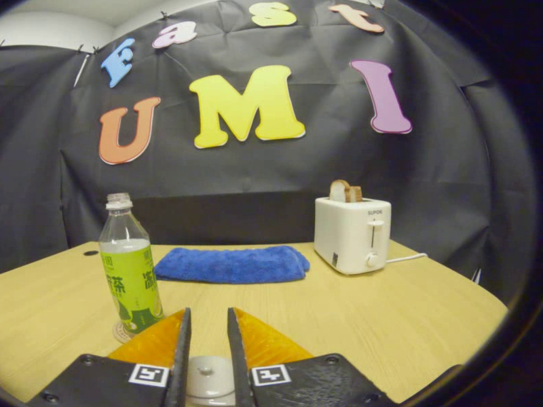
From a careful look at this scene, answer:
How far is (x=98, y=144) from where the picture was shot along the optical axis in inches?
27.91

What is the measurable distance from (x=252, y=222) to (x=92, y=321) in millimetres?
576

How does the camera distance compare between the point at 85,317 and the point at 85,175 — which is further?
the point at 85,175

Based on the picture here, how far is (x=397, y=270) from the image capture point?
1.512 ft

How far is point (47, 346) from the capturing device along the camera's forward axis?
0.12m

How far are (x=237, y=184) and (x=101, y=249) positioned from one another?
0.55 m

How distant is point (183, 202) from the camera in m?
0.73

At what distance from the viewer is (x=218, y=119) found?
0.70m

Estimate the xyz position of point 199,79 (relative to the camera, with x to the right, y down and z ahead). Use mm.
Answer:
(-220, -534, 692)

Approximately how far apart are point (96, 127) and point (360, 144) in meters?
1.02

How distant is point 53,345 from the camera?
125 millimetres

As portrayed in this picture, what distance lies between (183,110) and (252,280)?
2.253ft

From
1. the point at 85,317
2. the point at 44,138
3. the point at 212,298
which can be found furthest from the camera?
the point at 44,138

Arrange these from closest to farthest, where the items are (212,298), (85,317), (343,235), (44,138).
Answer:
(85,317)
(212,298)
(343,235)
(44,138)

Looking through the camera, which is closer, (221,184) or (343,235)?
(343,235)

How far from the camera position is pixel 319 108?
2.157 feet

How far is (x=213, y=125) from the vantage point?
27.85 inches

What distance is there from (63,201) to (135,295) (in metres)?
0.90

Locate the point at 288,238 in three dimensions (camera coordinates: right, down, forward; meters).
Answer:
(0.061, 0.129, 0.746)

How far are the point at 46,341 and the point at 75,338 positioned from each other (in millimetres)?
53

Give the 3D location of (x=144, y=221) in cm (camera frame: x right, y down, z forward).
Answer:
(-47.0, 6.8, 73.7)

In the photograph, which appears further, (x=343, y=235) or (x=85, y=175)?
(x=85, y=175)

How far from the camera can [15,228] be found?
450 millimetres
